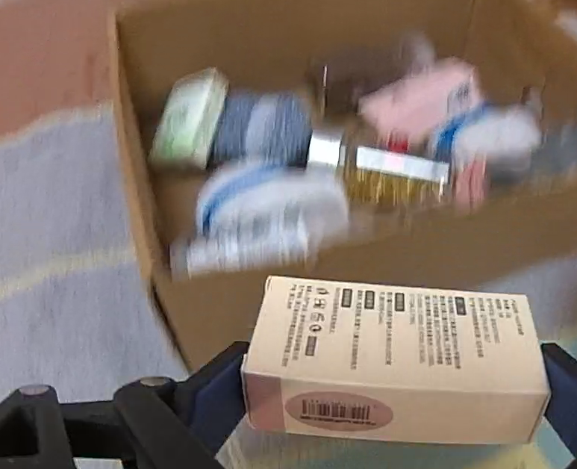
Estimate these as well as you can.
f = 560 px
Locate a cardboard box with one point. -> x=403, y=263
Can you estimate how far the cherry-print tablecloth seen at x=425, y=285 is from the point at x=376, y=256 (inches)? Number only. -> Can't see any cherry-print tablecloth.
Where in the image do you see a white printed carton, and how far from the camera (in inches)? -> x=395, y=354, 5.1 inches
